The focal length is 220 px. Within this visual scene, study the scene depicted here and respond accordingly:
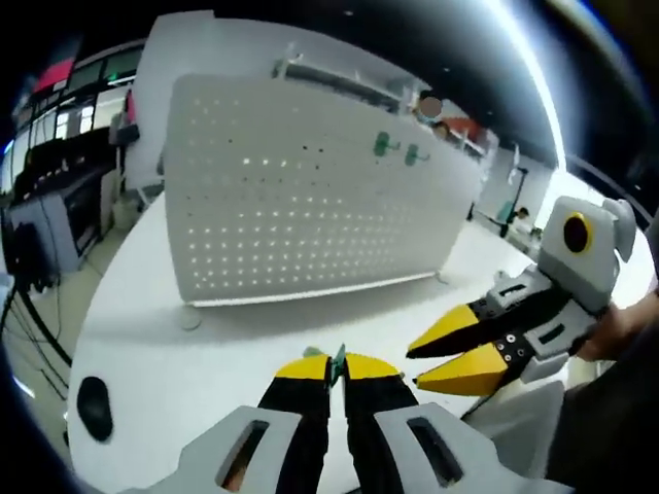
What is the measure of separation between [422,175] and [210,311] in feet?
1.593

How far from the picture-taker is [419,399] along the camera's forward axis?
27.4 cm

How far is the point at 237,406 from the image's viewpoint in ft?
0.705

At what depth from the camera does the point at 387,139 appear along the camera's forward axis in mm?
325

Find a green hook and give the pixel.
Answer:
[337,362]

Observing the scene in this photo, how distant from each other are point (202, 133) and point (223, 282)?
0.241 meters

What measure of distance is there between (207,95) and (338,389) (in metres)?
0.436

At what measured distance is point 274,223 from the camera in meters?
0.326

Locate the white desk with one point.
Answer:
(154, 350)

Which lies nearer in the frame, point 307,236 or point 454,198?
point 307,236

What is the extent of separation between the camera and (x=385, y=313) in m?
0.451

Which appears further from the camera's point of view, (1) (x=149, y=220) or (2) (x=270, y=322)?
(1) (x=149, y=220)

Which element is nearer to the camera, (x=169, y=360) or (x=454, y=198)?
(x=169, y=360)

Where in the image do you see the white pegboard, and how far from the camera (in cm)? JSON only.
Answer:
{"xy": [309, 206], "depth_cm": 33.6}

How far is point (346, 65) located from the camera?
2147mm

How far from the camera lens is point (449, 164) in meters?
0.421

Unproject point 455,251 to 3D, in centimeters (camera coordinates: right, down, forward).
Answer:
(56.9, -0.1, 90.1)

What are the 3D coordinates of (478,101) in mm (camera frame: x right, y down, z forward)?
(2536, -2621, 2482)

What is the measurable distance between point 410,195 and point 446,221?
190 millimetres

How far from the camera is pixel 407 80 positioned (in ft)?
7.096
